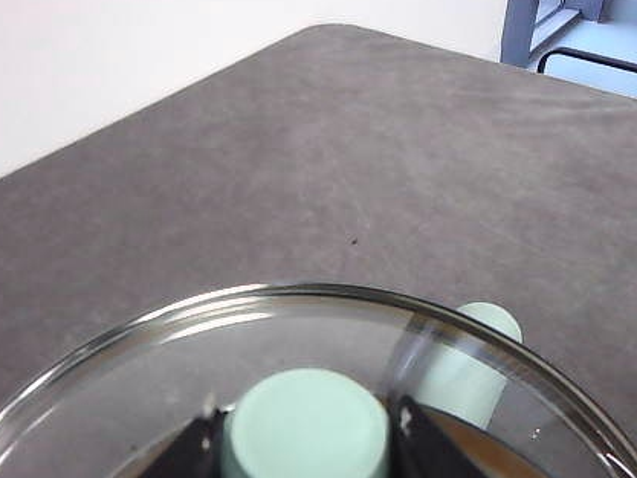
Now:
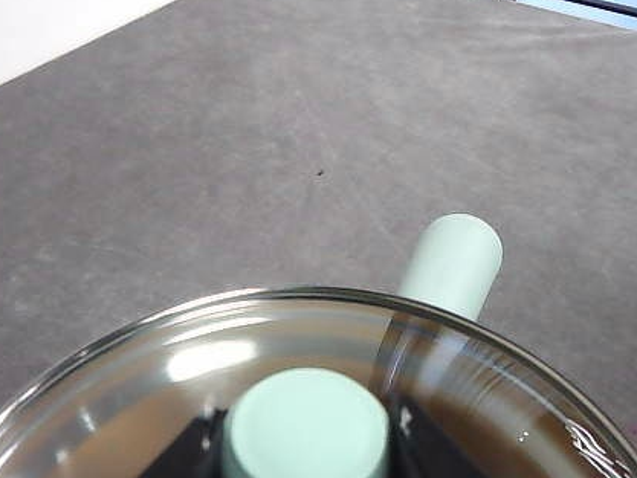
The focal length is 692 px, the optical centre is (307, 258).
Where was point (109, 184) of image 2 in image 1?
[156, 248]
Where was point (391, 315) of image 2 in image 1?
moved
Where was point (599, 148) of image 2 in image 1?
[625, 224]
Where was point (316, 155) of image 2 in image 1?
[351, 224]
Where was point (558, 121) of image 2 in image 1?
[585, 195]
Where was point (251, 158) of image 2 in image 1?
[289, 225]
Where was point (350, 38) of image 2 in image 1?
[385, 110]
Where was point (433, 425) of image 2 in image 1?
on the gripper
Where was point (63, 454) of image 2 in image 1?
out of view
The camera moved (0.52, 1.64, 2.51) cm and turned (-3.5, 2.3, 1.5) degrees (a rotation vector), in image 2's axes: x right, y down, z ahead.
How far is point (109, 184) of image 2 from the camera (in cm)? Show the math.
In image 1: (156, 248)
Lens distortion: small
With the camera's turn undone = (156, 248) rotated by (3.5, -2.3, -1.5) degrees = (125, 210)
Shift in y = 210 - 184 = 26 px
Pixels from centre = 210 - 258 = -48 px
Depth = (focal length * move down - pixels from centre * move ahead) / shift = (692 * 1.64 - (-48) * 2.51) / 26 = (1134.88 - (-120.48)) / 26 = 1255.36 / 26 = 48.3 cm
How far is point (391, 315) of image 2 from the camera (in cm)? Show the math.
In image 1: it moved, so can't triangulate
Depth ≈ 19.1 cm
